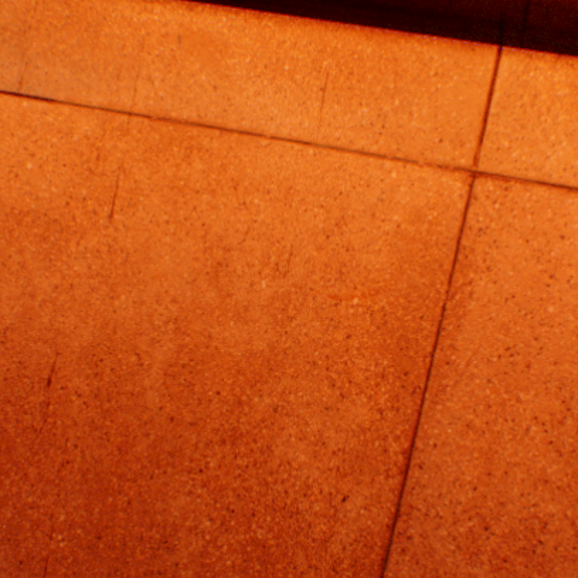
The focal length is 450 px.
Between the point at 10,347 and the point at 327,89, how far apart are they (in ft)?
3.20

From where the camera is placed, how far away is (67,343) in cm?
111

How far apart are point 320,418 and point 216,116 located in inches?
29.2

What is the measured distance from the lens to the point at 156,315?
1085 millimetres

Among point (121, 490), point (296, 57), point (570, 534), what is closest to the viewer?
point (570, 534)

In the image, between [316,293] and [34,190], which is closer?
[316,293]

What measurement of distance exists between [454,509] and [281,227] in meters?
0.74

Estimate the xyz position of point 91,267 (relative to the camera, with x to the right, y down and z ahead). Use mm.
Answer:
(-472, -45, 1123)

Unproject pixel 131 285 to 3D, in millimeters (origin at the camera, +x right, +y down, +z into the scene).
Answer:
(-374, -1, 1104)

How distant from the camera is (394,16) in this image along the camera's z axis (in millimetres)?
1029

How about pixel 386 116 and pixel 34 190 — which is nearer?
pixel 386 116

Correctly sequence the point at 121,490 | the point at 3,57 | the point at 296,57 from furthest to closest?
the point at 3,57, the point at 296,57, the point at 121,490

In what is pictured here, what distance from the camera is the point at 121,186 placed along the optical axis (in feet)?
3.73

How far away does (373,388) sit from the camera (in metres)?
0.99

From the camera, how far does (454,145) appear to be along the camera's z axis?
1.04m

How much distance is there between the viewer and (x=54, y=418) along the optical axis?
3.58ft

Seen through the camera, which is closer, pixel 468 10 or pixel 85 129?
pixel 468 10

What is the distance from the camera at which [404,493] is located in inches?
37.6

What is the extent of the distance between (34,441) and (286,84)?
40.9 inches

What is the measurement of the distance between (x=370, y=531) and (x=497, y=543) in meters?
0.28

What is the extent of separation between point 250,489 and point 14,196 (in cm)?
91

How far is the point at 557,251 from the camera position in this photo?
0.98 meters

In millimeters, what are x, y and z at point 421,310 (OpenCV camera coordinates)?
(297, 54, 1001)
